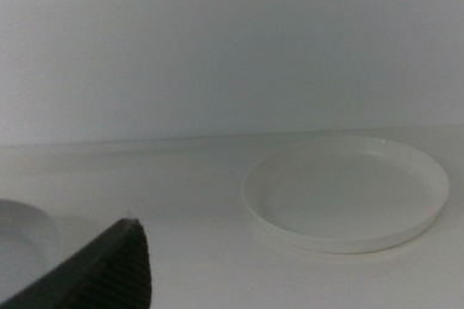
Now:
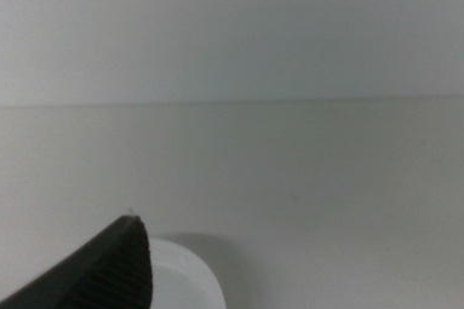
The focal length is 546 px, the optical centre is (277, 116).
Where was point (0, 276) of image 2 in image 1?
out of view
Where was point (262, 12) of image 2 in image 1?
[119, 52]
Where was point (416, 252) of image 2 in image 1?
[237, 224]
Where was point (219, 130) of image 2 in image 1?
[75, 160]
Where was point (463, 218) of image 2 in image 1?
[279, 200]
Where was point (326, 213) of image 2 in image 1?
[164, 207]
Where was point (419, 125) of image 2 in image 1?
[254, 148]
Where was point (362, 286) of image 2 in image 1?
[187, 249]
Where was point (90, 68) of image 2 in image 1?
out of view
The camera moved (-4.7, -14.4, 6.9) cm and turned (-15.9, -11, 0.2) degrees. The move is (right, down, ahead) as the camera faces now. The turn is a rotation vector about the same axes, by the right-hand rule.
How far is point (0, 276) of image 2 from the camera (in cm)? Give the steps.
Match in image 1: out of view, so can't triangulate
Depth ≈ 47.0 cm
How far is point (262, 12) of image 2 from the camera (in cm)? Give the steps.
Match in image 1: (119, 52)
Lens distortion: small
Corrected for the turn = (119, 52) rotated by (15.9, 11, -0.2) degrees = (221, -105)
Disparity in y = -105 - 12 = -117 px
Pixels from centre = -105 - 116 = -221 px
Depth = (focal length × move down - pixels from centre × move ahead) / disparity = (546 × (-14.4) - (-221) × 6.9) / (-117) = (-7862.4 - (-1524.9)) / (-117) = -6337.5 / (-117) = 54.2 cm
